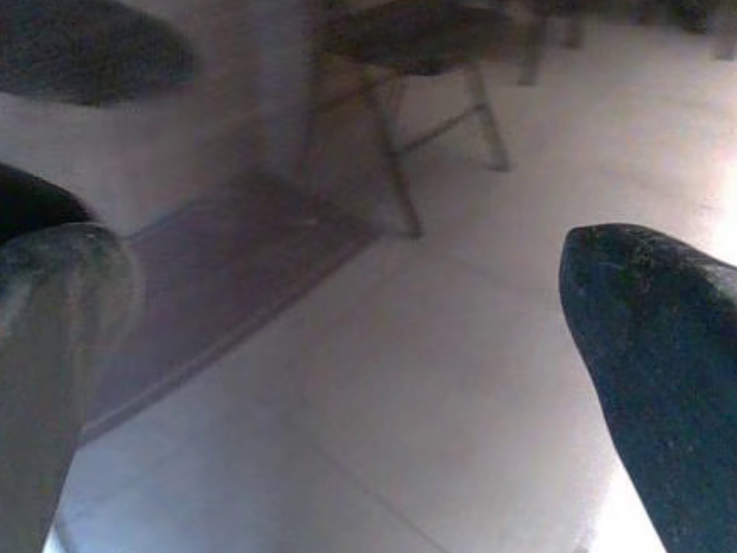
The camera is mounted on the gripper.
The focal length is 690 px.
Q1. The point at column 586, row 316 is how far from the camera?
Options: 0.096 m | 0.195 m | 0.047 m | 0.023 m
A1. 0.096 m

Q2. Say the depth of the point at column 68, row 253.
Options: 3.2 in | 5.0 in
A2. 3.2 in

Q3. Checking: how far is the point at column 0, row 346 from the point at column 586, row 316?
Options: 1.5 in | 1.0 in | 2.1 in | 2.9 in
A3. 2.9 in

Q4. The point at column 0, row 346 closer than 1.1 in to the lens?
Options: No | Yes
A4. No

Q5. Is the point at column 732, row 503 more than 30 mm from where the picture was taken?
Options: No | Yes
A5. Yes

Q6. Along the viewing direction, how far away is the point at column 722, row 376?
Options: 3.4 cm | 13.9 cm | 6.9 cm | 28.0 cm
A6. 6.9 cm

